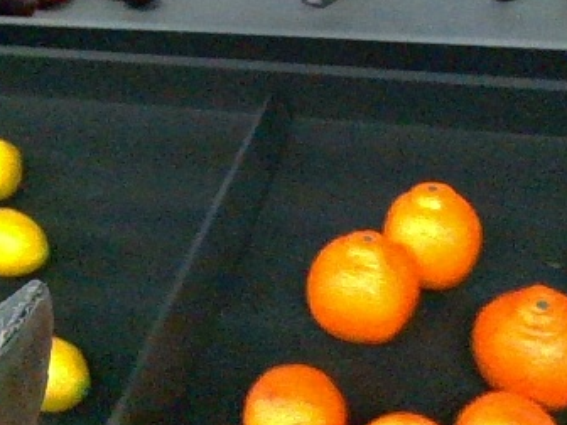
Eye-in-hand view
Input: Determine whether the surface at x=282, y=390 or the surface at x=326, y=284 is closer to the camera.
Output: It's the surface at x=282, y=390.
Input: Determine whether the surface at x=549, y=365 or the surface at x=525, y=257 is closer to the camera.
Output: It's the surface at x=549, y=365.
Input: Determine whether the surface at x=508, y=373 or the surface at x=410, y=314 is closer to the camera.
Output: It's the surface at x=508, y=373.
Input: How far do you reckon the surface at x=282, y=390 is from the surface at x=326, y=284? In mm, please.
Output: I get 109 millimeters.
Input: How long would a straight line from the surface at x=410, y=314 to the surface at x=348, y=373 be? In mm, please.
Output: That's roughly 92 millimeters.
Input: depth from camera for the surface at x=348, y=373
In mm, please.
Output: Roughly 586 millimeters.
